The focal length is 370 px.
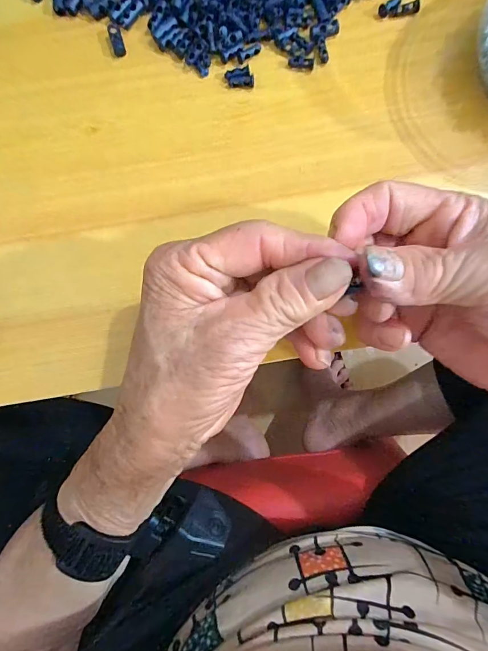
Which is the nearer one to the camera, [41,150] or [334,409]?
[41,150]

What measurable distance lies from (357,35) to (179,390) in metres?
0.256

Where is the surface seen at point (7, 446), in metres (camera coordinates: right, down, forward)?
(-0.222, 0.113, 0.348)

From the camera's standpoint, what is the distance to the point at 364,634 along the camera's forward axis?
21.1cm

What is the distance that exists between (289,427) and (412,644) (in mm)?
513

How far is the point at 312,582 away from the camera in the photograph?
9.66 inches

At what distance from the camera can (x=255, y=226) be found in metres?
0.147

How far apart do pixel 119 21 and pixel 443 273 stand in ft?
0.864

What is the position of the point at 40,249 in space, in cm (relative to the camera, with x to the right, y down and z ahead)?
(-13.0, -4.8, 23.6)

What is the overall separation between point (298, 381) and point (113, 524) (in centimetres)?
57.3

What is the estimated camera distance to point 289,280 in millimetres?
146

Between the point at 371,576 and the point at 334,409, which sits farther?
the point at 334,409

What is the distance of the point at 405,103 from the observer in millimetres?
238

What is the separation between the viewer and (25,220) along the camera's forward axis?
0.784ft

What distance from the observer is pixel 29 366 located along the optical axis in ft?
0.768

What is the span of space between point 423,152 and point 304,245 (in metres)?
0.151

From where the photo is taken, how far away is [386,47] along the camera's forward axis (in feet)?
0.793

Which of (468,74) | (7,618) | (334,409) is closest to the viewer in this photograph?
(7,618)

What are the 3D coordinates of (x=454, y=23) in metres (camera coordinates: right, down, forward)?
(0.137, -0.196, 0.241)

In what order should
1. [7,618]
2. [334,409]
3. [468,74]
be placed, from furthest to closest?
[334,409] → [468,74] → [7,618]

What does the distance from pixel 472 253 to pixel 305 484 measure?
35.4cm

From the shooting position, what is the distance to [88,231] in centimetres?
23.7

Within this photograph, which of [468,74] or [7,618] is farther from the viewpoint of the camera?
[468,74]
